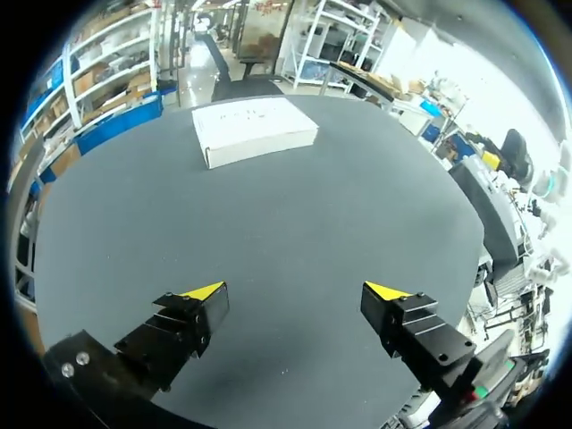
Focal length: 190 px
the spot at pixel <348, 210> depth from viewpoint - 27.7 centimetres
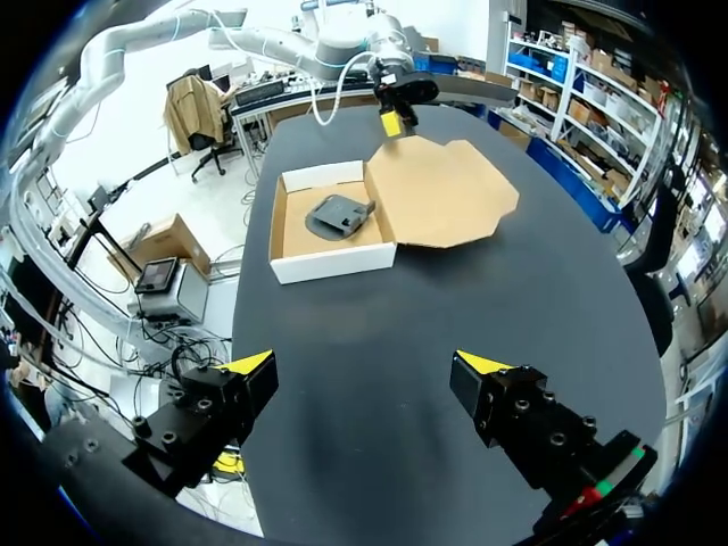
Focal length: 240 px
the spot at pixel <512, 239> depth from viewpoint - 31.5 centimetres
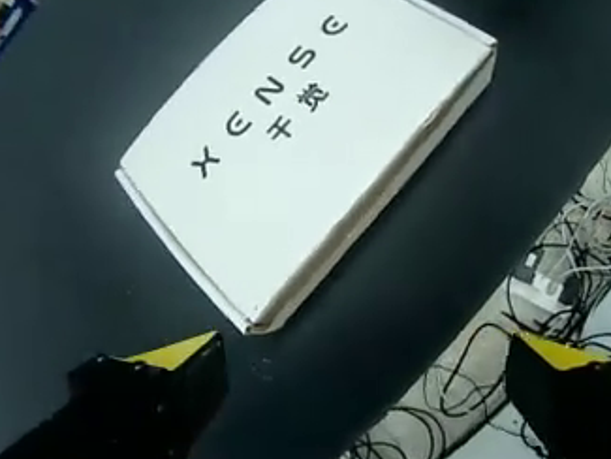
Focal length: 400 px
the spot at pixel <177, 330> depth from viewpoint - 25.0 centimetres
